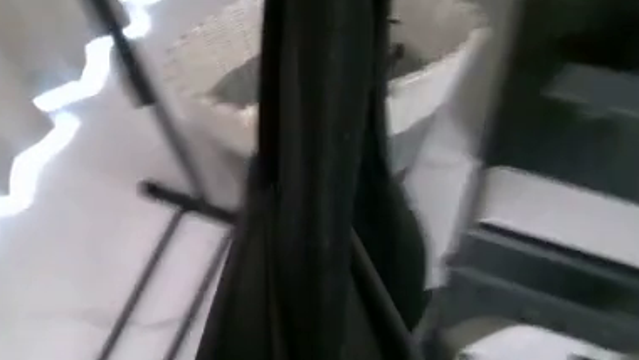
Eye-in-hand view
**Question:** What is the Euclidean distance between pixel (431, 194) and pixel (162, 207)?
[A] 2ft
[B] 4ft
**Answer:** A

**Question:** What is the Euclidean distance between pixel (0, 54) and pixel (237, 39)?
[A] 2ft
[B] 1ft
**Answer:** A

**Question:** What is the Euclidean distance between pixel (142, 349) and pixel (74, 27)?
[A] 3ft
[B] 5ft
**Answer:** A

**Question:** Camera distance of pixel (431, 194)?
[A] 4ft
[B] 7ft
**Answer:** A

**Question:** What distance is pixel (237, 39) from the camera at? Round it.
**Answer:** 4ft

